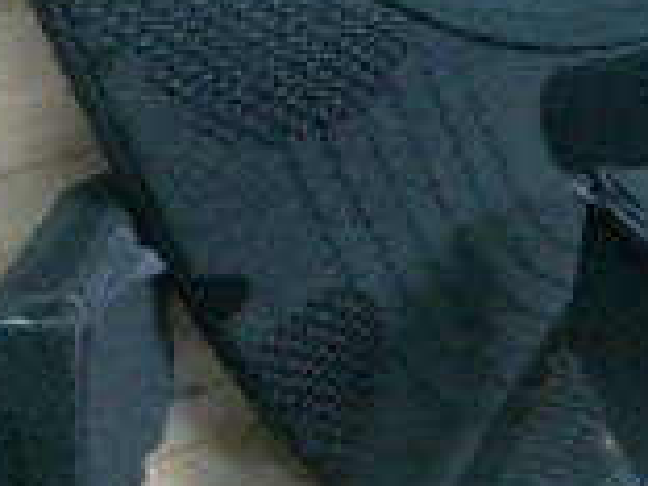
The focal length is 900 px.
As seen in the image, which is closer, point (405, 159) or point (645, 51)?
point (405, 159)

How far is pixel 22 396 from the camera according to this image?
72 mm

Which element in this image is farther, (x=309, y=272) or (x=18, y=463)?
(x=309, y=272)

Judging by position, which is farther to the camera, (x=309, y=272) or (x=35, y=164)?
(x=35, y=164)

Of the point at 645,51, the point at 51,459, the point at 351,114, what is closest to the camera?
the point at 51,459

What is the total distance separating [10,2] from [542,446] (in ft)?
0.374

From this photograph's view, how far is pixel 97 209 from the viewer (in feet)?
0.299

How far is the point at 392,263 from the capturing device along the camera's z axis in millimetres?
99

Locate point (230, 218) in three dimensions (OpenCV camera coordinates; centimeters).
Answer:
(-1.0, -0.3, 9.2)

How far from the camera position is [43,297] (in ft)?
0.245

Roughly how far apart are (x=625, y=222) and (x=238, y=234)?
3.9 cm

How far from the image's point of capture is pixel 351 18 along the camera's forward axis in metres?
0.091

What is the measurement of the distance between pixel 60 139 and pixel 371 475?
75mm

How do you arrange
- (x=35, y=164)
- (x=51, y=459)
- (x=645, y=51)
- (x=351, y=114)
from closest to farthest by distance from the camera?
1. (x=51, y=459)
2. (x=351, y=114)
3. (x=645, y=51)
4. (x=35, y=164)

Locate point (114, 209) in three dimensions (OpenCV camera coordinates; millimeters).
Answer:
(-21, -3, 91)

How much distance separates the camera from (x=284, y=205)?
0.094m

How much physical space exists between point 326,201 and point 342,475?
3.4 cm

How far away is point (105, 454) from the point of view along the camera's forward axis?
0.077m

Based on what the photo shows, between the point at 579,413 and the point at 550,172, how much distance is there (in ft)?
0.104

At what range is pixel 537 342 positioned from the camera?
11.1 centimetres

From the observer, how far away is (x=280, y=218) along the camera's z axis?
94 millimetres

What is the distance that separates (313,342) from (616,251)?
33mm

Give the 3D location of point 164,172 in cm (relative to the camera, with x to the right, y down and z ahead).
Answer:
(-1.6, -0.7, 8.9)
